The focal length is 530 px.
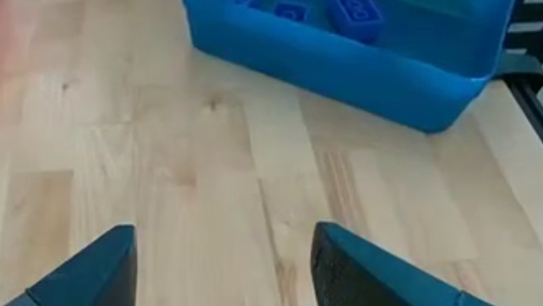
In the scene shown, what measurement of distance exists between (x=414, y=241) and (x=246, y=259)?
119 millimetres

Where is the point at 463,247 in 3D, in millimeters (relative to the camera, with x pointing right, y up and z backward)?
(129, -65, -390)

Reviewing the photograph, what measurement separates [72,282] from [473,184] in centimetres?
39.6

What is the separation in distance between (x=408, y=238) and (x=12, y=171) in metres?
0.294

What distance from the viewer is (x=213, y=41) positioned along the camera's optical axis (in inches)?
18.40

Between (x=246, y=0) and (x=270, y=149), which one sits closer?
(x=270, y=149)

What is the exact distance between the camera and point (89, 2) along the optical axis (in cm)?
51.8

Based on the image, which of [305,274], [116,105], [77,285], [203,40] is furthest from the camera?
[203,40]

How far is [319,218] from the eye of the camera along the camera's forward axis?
0.389m

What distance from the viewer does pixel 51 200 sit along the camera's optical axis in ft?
1.204

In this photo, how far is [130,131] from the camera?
0.417 m

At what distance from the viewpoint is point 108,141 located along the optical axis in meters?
0.408

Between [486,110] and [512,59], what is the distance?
71mm

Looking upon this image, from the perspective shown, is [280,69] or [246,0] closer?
[280,69]

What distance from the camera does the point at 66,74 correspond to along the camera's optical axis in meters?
0.450

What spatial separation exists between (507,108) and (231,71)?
23.5 cm

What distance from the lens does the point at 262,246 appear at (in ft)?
1.206

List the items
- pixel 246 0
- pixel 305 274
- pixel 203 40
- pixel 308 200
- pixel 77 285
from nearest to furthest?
pixel 77 285 < pixel 305 274 < pixel 308 200 < pixel 203 40 < pixel 246 0

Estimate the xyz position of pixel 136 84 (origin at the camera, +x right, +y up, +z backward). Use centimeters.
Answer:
(-11.8, 6.0, -45.2)

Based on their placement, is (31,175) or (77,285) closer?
(77,285)

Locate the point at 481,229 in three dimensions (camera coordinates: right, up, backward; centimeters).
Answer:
(14.5, -5.4, -40.2)

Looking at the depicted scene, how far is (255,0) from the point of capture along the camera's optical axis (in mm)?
527

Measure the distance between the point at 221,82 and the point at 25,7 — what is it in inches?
8.77
